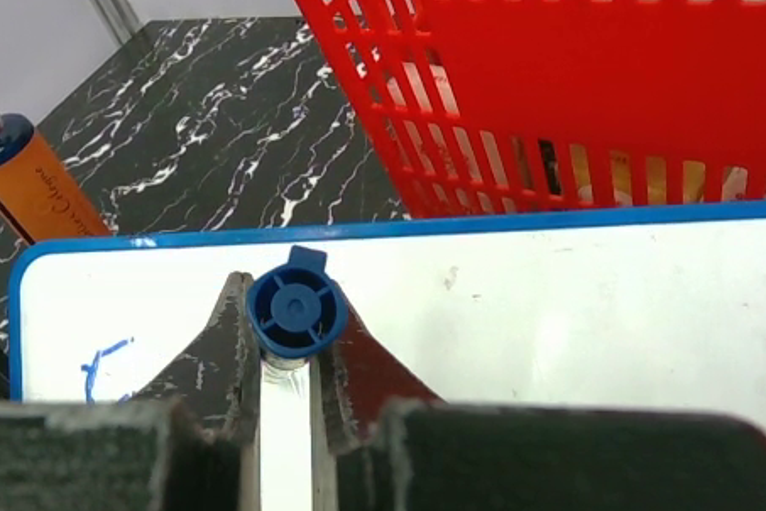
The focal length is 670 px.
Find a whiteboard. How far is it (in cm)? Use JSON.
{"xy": [694, 307], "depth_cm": 20.2}
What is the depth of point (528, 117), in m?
0.303
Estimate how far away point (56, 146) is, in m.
0.709
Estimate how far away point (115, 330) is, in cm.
26.2
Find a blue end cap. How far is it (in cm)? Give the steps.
Pixel: (296, 305)
Opposite edges: (253, 321), (337, 286)
Size in pixels = sqrt((337 - 253)^2 + (321 - 286)^2) = 91 px
True size: about 1.4 cm
Distance = focal length * true size / size in pixels = 670 * 1.4 / 91 = 10.3 cm
